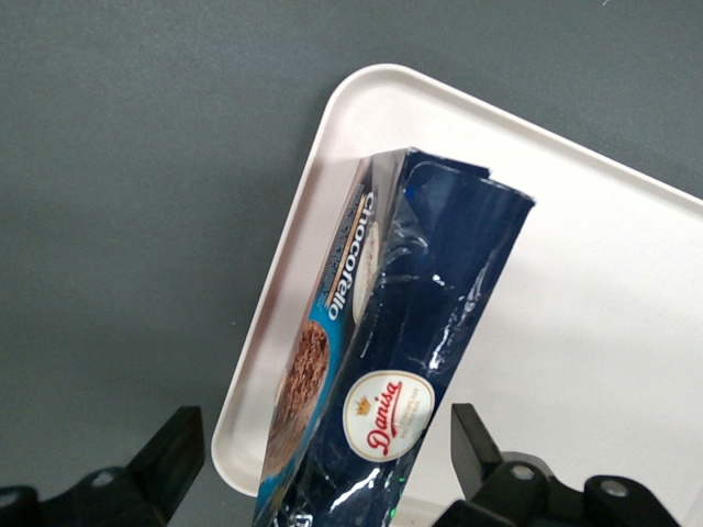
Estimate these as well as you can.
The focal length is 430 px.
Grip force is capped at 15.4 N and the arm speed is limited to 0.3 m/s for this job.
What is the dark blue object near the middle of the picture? It is a Danisa Chocofello package, which looks like a box of cookies.
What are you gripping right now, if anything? Nothing; the jaws are apart.
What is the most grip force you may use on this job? 15.4 N
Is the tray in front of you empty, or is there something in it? It is not empty; there is a package lying in it.
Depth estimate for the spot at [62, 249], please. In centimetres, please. 22.3 centimetres.
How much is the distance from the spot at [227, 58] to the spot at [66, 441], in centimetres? 23.6 centimetres.
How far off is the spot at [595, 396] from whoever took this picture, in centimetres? 27.8 centimetres.
